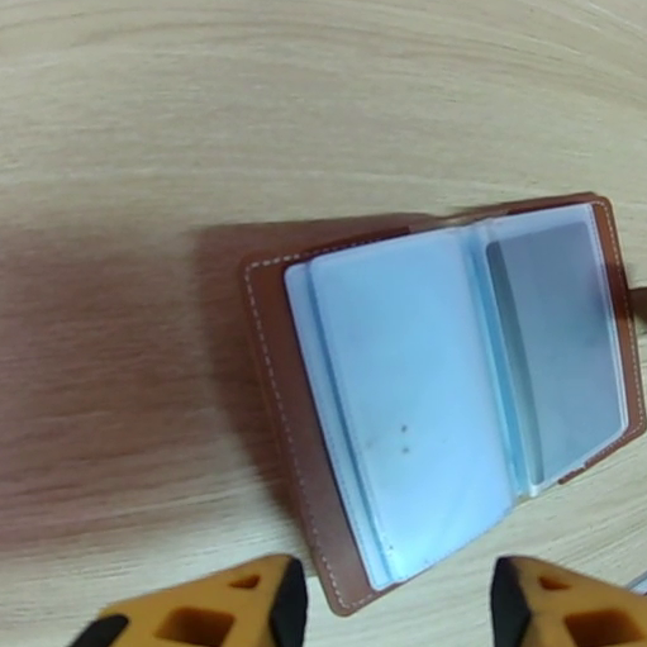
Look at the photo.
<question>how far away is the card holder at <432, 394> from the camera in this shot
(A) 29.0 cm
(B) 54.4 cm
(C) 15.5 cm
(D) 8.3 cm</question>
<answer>C</answer>
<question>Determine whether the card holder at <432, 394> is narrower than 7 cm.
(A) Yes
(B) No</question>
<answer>B</answer>
